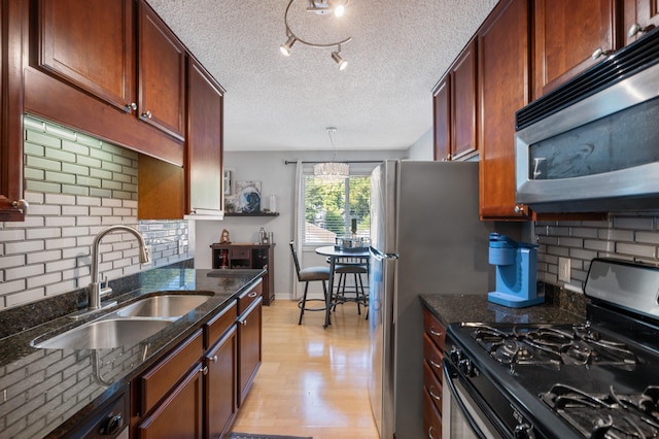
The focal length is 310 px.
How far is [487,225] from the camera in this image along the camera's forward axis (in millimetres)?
1779

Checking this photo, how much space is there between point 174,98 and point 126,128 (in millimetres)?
511

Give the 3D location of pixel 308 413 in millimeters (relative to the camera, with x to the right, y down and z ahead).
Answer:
(-143, 1315, 2125)

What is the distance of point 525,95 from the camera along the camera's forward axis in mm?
1286

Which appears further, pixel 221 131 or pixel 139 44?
pixel 221 131

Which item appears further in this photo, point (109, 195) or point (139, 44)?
point (109, 195)

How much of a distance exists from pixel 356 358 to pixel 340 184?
2844 mm

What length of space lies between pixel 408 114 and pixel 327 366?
2.53 m

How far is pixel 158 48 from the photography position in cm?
162

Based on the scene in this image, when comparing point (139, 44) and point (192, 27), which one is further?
point (192, 27)

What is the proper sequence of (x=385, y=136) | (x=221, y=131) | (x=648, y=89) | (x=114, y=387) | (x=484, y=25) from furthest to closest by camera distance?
(x=385, y=136) → (x=221, y=131) → (x=484, y=25) → (x=114, y=387) → (x=648, y=89)

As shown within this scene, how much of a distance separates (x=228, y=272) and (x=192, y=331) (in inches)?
45.4

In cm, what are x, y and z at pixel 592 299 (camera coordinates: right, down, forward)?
(105, 32, 125)

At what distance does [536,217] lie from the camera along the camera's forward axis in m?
1.27

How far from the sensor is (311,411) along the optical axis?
2148 mm

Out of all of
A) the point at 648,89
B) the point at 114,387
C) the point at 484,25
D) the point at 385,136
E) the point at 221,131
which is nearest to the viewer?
the point at 648,89

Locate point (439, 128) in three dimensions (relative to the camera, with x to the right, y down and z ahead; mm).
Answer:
(829, -689, 2373)

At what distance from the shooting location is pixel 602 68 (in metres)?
0.82

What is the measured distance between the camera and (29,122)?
1.28 metres

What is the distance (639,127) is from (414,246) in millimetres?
1118

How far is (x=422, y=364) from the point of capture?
176 cm

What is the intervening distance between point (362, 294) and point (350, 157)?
2136 millimetres

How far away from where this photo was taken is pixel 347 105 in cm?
293
